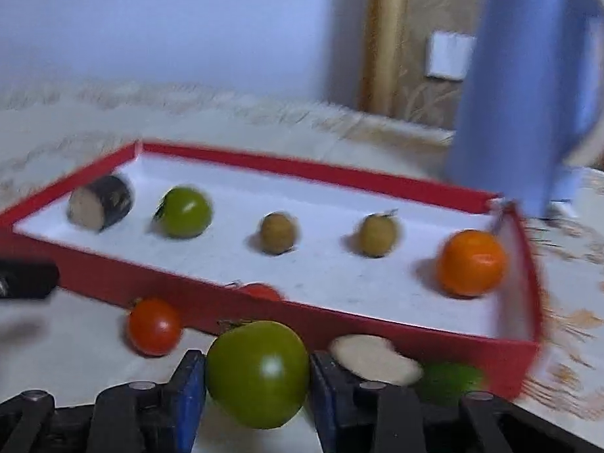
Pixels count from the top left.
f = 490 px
If a loop walks image rows from top to bottom, which of the green fruit at (255,363) or the orange at (471,262) does it hit first?
The orange.
With x set to the small red tomato at (154,321)'s center column, would img[:, x:] contain the blue kettle at (551,81)'s center?
Yes.
If the two were slid sideways, each keeping its distance from the camera, until they overlapped in the picture, which of the green fruit at (255,363) or the orange at (471,262) would be partly hidden?
The orange.
Which wording, farther from or closer to, turns 'the green fruit at (255,363) is ___ the lens than the orange at (471,262)' into a correct statement?
Closer to.
Would moving the gripper leftward in the image take it from the small red tomato at (154,321) toward the blue kettle at (551,81)?
No.
In image coordinates where y increases downward, which object has the bigger y value: the orange at (471,262) or the blue kettle at (551,81)?
The orange.
